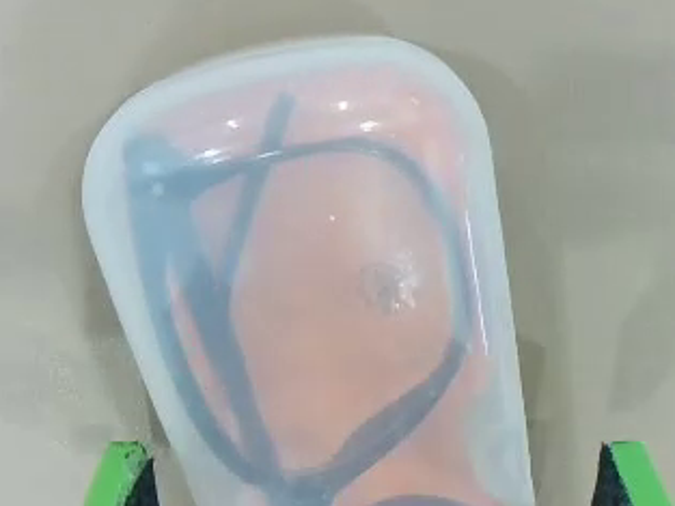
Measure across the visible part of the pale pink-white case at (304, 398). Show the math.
Real span ≈ 6.5 cm
Endpoints: (159, 418), (518, 370)
Apparent span = sqrt((518 - 159)^2 + (418 - 370)^2) = 362 px
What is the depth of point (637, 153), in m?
0.142
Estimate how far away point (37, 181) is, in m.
0.128
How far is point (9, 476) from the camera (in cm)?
15.3
